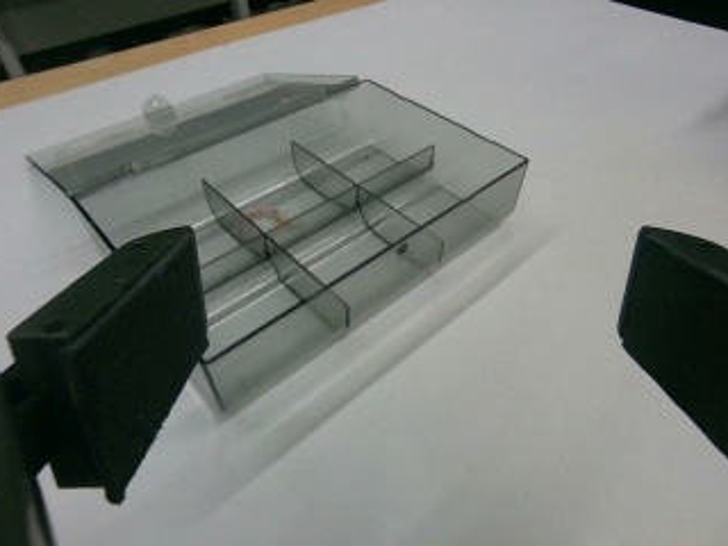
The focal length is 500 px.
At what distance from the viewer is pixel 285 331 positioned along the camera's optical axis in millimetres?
186

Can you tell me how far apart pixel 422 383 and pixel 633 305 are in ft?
0.423

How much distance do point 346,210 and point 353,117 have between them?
8.3cm

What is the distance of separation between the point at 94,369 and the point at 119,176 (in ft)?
0.657

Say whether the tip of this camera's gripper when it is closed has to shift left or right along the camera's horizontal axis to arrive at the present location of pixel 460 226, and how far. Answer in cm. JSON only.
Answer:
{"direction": "right", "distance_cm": 3.9}

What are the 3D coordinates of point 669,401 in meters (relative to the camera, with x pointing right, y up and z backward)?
(0.128, -0.054, -0.202)

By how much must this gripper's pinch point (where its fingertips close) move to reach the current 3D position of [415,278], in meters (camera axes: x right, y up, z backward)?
(0.017, -0.007, -0.133)

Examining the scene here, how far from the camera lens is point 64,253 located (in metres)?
0.267

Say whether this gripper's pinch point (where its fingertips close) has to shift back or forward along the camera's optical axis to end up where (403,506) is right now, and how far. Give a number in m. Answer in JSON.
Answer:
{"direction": "forward", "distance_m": 0.068}

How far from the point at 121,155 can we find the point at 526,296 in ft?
0.872

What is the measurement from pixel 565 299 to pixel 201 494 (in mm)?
184

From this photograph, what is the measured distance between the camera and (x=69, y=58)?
1583 millimetres

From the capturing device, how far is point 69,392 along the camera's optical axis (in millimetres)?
63

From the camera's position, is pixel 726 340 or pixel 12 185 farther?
pixel 12 185

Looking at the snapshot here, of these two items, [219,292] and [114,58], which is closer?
[219,292]

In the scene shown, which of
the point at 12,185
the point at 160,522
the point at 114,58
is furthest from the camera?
the point at 114,58

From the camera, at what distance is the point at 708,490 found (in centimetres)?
17.6

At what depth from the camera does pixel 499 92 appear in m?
0.401

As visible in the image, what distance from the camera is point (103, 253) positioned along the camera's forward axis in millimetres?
266

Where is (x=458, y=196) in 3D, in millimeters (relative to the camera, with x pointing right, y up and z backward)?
(57, 46, -297)

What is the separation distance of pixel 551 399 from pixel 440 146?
156mm

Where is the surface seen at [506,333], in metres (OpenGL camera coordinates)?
(0.066, -0.028, -0.228)

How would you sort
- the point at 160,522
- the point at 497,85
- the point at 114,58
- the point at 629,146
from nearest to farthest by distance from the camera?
the point at 160,522, the point at 629,146, the point at 497,85, the point at 114,58

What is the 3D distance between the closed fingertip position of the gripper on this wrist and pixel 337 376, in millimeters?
118

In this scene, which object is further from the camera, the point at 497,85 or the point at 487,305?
the point at 497,85

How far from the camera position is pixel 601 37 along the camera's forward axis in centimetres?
48.7

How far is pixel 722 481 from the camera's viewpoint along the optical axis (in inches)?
7.03
